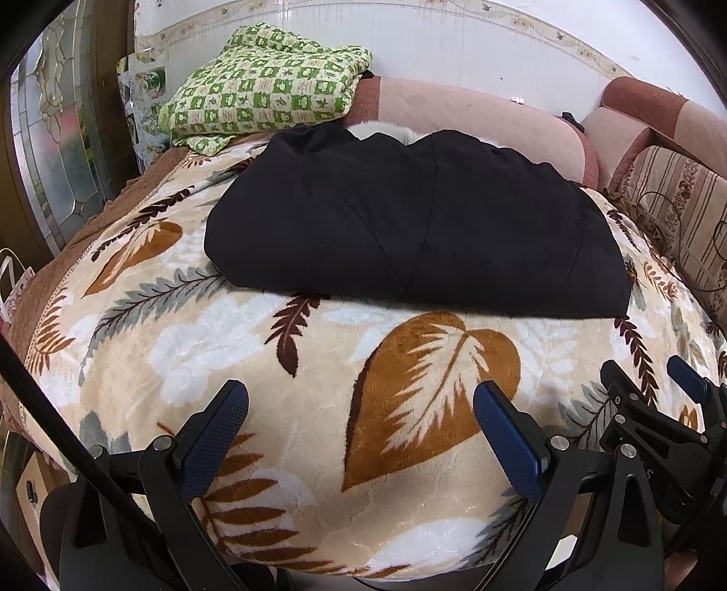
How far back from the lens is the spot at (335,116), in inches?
about 20.6 in
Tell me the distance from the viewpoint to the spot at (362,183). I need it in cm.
about 21.6 cm
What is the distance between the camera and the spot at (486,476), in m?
about 0.144 m
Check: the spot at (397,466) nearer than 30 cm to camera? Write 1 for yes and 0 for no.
1
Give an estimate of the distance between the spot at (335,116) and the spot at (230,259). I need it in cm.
about 49.0 cm
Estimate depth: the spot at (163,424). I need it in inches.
about 5.9 in
